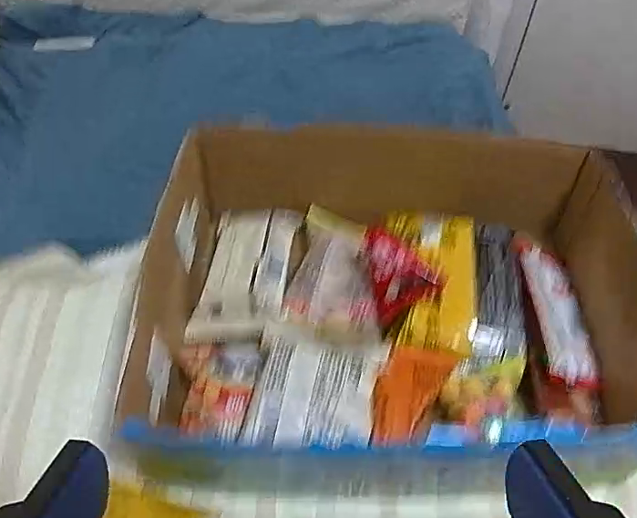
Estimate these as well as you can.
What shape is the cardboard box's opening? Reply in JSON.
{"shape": "rectangular"}
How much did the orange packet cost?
Can't tell from the photo.
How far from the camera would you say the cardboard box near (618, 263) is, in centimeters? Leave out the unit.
37.8
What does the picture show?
An open cardboard box filled with colourful packets sits on a striped, light-coloured cloth, with a blue cloth behind it and dark gripper tips at the bottom edge.
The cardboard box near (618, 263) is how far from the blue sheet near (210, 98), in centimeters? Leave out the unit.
98.9
